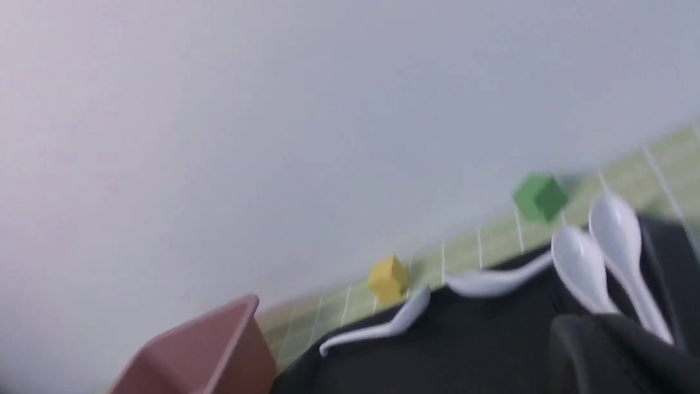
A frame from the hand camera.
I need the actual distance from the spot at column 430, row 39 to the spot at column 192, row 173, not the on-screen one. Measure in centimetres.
32.9 cm
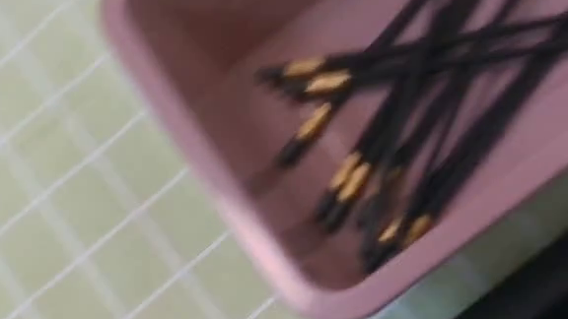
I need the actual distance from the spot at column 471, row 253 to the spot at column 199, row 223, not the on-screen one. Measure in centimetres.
16.7 cm
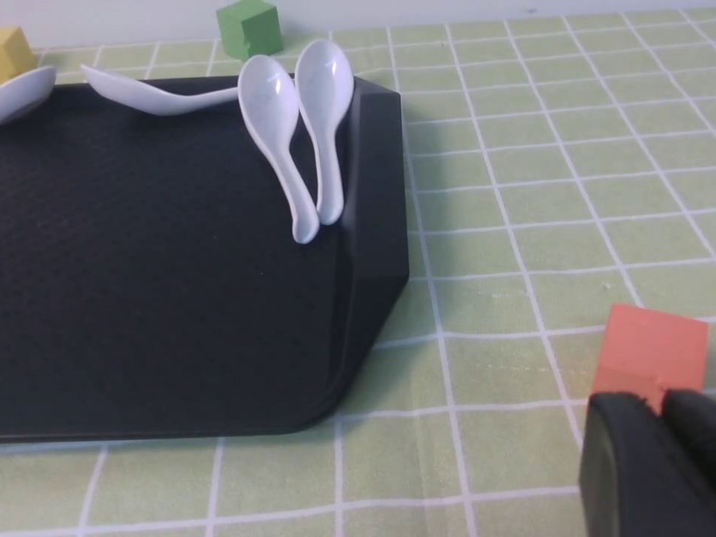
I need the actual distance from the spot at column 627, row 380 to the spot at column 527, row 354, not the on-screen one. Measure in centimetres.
5.4 cm
